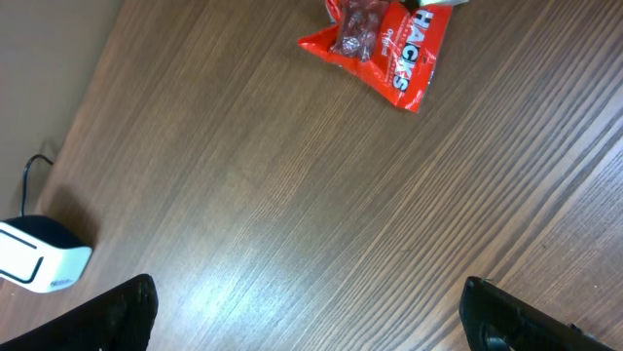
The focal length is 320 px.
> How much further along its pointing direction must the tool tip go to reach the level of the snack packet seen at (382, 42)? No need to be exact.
31 centimeters
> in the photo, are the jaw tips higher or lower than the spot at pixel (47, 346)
higher
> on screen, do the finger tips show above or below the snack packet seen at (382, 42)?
below
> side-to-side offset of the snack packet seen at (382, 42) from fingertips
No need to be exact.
8 centimeters right
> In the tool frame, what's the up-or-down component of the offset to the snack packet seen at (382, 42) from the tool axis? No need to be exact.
6 centimeters up
